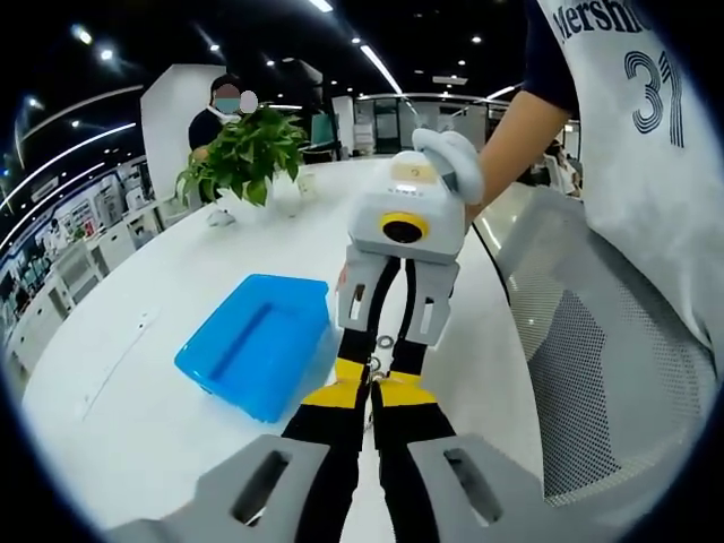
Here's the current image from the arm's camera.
camera depth of point 445,140:
123 millimetres
distance from camera to point 539,319:
268 millimetres
depth at point 161,292:
374 millimetres
point 199,421 depth:
168 millimetres
point 166,207 / point 468,134 distance:
6642 millimetres
depth to point 468,134:
5156 millimetres
depth at point 166,207:
1941 millimetres
